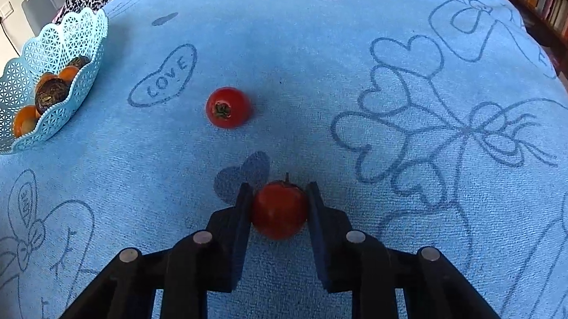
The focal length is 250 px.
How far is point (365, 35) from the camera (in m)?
0.217
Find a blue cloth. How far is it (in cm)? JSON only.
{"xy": [399, 86], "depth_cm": 17.6}
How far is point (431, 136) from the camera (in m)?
0.146
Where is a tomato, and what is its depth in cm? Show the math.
Pixel: (228, 105)
Edge pixels: (205, 107), (250, 107)
Size in the image = 250 - 205 = 45 px
Real size ≈ 2.9 cm
Depth = focal length · real size / size in the image = 250 · 2.9 / 45 = 16.1 cm
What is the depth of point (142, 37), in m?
0.258
